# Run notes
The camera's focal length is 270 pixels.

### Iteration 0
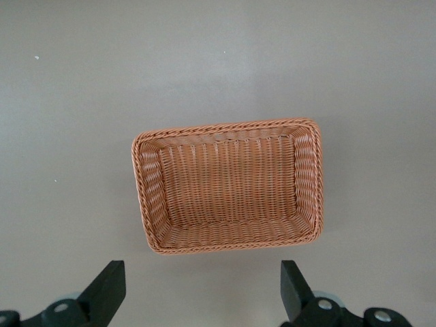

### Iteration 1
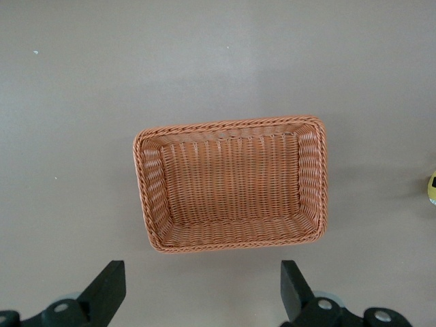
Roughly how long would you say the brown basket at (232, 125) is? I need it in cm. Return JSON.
{"answer_cm": 34.0}
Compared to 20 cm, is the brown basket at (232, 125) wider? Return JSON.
{"answer": true}
